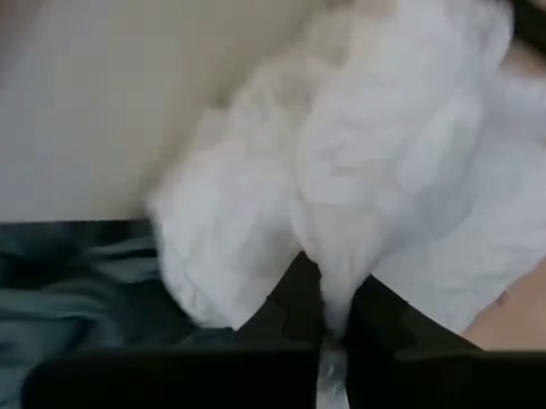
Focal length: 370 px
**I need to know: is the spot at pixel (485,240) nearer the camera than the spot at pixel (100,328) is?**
yep

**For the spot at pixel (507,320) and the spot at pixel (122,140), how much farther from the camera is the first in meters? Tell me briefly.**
Depth difference is 0.052 m.

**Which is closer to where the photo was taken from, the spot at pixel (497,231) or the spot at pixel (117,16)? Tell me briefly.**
The spot at pixel (117,16).

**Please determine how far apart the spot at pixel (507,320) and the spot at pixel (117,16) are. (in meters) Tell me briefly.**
That's roughly 0.288 m.

